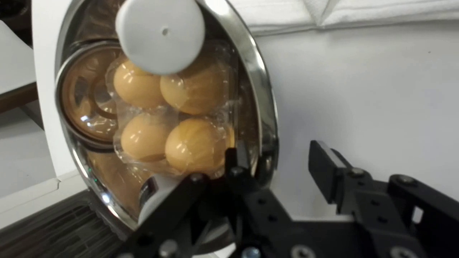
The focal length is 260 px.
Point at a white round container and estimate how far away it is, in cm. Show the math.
Pixel: (161, 36)
Edge pixels: (118, 37), (204, 37)
Span in pixels = 204 - 118 = 86 px
Physical span ~ 4.5 cm
Depth = focal length * physical span / span in pixels = 260 * 4.5 / 86 = 13.6 cm
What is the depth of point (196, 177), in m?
0.117
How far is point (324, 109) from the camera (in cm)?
19.1
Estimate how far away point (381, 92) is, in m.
0.170
